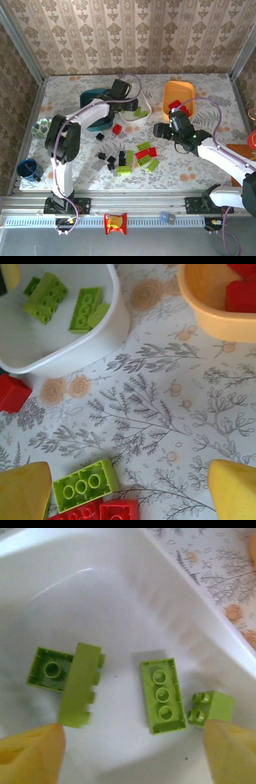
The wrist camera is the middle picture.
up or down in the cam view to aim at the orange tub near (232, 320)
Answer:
I'd say up.
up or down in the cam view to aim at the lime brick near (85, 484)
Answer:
I'd say down.
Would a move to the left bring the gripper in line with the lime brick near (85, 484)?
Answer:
yes
